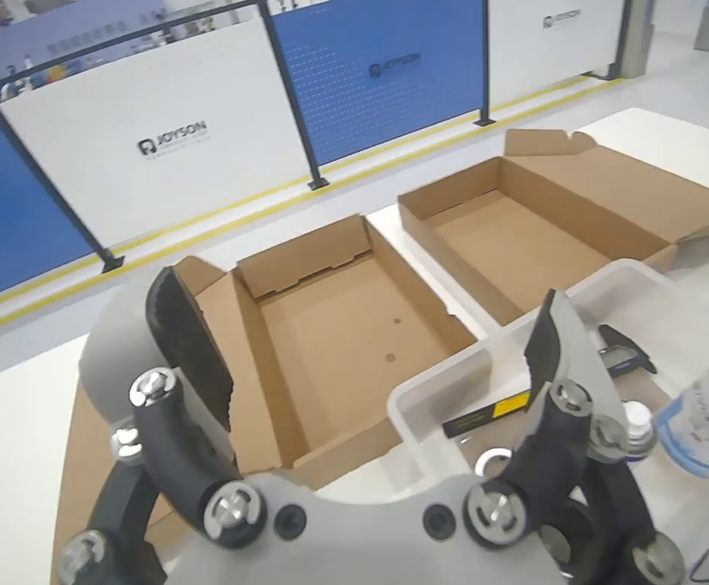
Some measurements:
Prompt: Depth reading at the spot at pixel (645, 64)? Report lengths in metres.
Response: 2.75 m.

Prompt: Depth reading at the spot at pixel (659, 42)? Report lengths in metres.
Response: 3.29 m.

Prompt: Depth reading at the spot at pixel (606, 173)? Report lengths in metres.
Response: 0.58 m.

